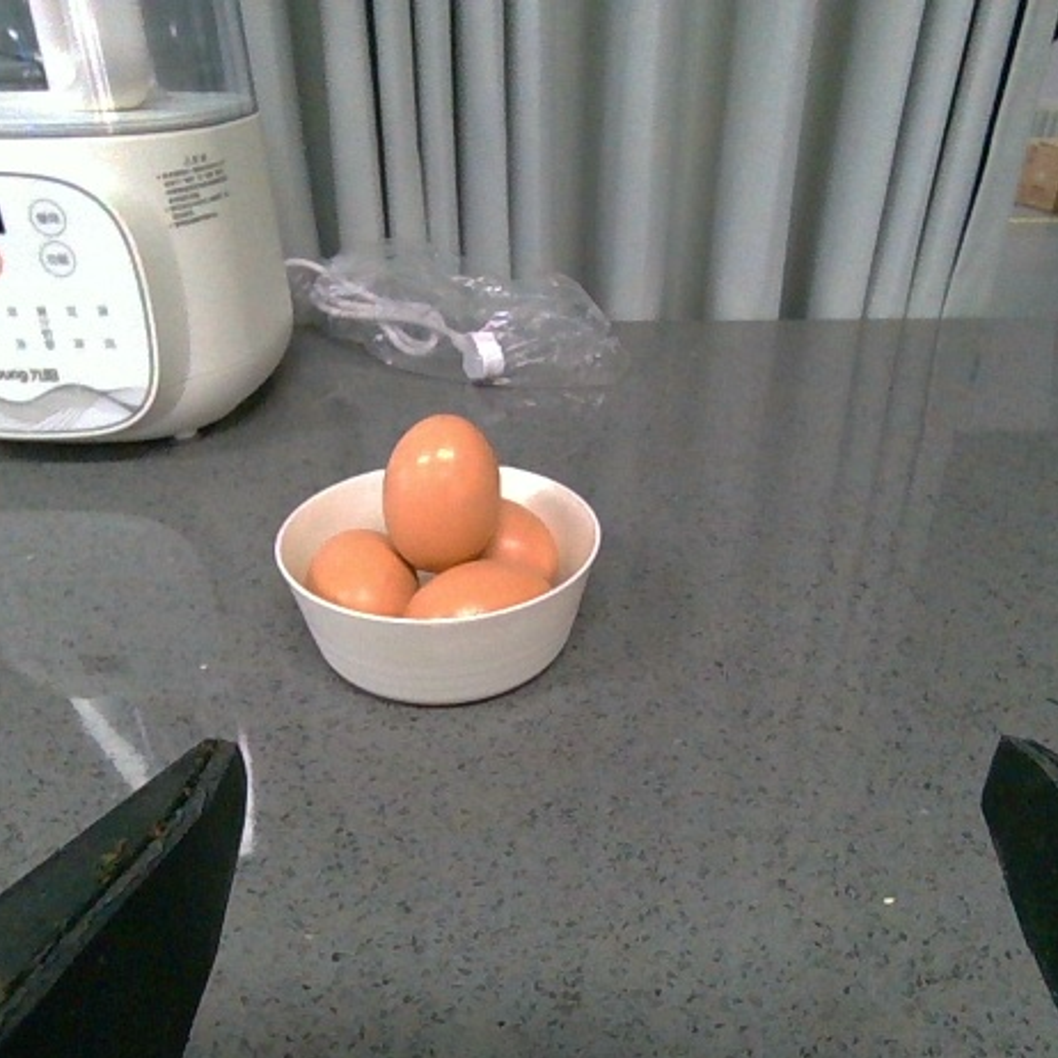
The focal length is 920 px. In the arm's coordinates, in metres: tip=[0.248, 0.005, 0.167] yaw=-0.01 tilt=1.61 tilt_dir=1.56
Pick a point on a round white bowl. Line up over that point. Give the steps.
Round white bowl: pixel (443, 660)
Going straight down, the gripper lands: below the picture
Offset right in the picture ≈ -0.038 m
Offset up in the picture ≈ 0.173 m
Picture right, in the arm's axes = (cos(yaw), sin(yaw)) = (cos(-0.01), sin(-0.01)) = (1.000, -0.010)
Picture up, in the arm's axes = (-sin(yaw), cos(yaw)) = (0.010, 1.000)
Move = offset right × picture right + offset up × picture up = -0.038 × (1.000, -0.010) + 0.173 × (0.010, 1.000) = (-0.036, 0.173) m
Target = tip + move = (0.248, 0.005) + (-0.036, 0.173) = (0.212, 0.178) m
Length of the move = √((-0.036)² + 0.173²) = 0.177 m
Lined up already (within 0.02 m)? 0.177 ≥ 0.02, so no
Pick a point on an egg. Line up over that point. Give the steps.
Egg: pixel (443, 486)
Going straight down, the gripper lands: below the picture
Offset right in the picture ≈ -0.038 m
Offset up in the picture ≈ 0.216 m
Picture right, in the arm's axes = (cos(yaw), sin(yaw)) = (cos(-0.01), sin(-0.01)) = (1.000, -0.010)
Picture up, in the arm's axes = (-sin(yaw), cos(yaw)) = (0.010, 1.000)
Move = offset right × picture right + offset up × picture up = -0.038 × (1.000, -0.010) + 0.216 × (0.010, 1.000) = (-0.036, 0.216) m
Target = tip + move = (0.248, 0.005) + (-0.036, 0.216) = (0.212, 0.221) m
Length of the move = √((-0.036)² + 0.216²) = 0.219 m
Lined up already (within 0.02 m)? 0.219 ≥ 0.02, so no
